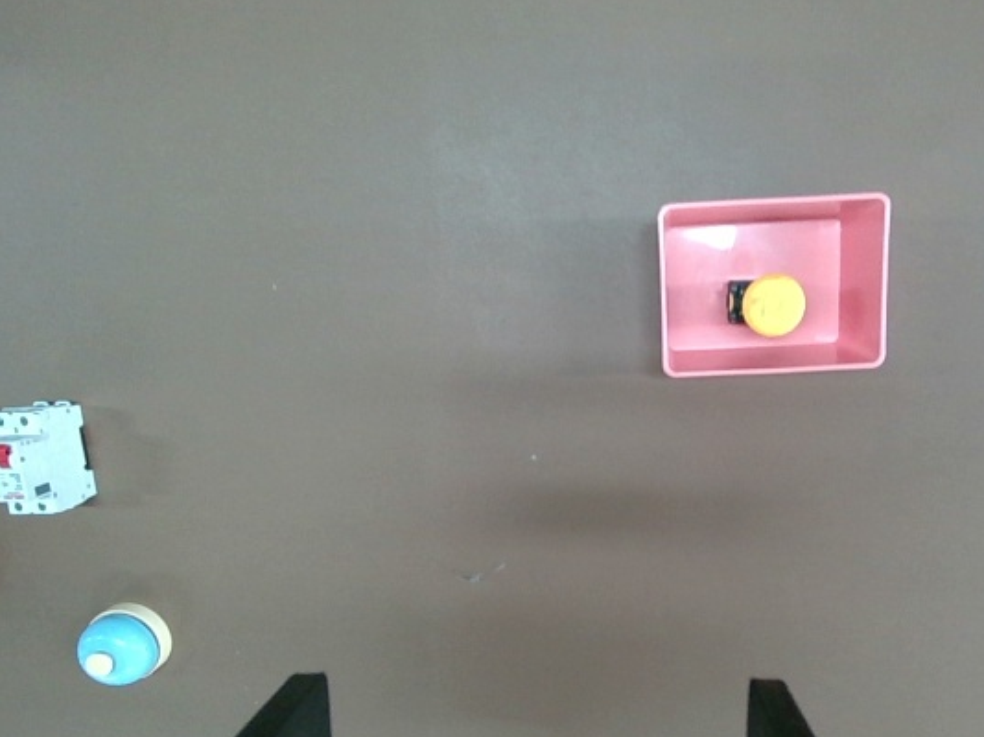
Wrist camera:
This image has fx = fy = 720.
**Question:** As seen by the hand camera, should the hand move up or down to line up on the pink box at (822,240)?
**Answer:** Up

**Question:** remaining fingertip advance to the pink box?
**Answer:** 14.5 inches

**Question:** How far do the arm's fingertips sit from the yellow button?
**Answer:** 13.4 inches

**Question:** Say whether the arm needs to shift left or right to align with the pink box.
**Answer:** Right

